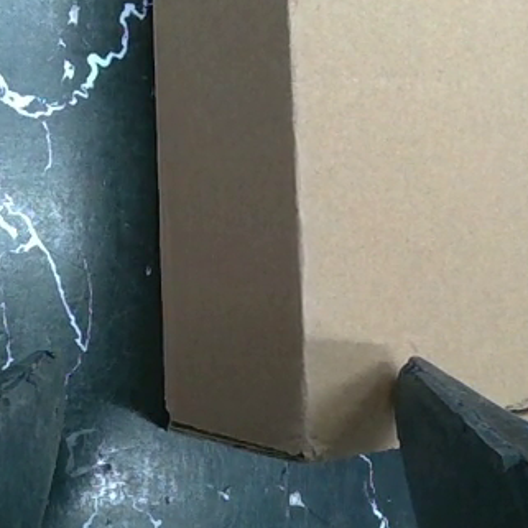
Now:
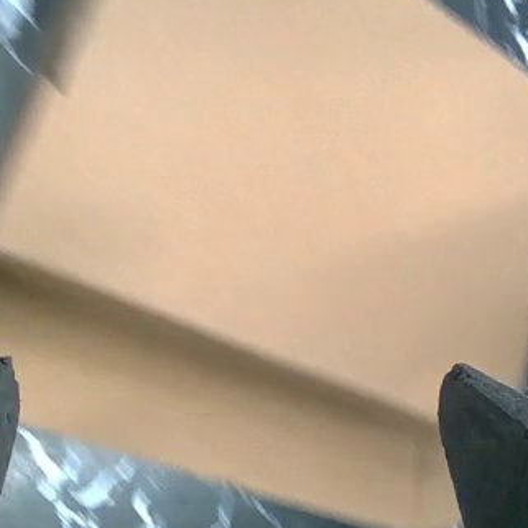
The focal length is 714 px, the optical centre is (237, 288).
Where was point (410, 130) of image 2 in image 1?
out of view
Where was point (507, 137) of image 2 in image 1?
out of view
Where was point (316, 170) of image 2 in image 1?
out of view
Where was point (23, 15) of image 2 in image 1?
out of view
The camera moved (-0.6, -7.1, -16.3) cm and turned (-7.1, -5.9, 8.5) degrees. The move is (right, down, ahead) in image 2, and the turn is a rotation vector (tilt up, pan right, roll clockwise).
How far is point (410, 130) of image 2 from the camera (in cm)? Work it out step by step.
Match in image 1: out of view, so can't triangulate
Depth: about 32.0 cm
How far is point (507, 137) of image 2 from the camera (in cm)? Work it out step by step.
Match in image 1: out of view, so can't triangulate
Depth: about 34.8 cm
